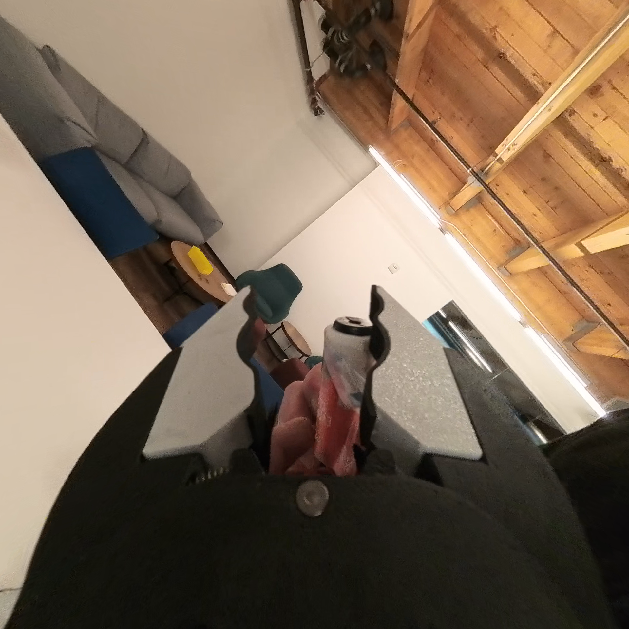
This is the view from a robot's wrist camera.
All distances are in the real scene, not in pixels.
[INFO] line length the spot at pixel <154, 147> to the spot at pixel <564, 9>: 3.46m
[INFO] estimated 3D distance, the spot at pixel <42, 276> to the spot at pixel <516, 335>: 4.37m
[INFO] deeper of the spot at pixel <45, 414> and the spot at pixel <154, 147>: the spot at pixel <154, 147>
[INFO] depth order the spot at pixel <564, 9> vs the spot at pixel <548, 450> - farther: the spot at pixel <564, 9>
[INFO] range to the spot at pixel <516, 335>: 3.47m
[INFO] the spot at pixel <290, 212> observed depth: 4.22m
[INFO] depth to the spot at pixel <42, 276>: 0.64m
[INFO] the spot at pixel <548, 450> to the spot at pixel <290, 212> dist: 4.36m
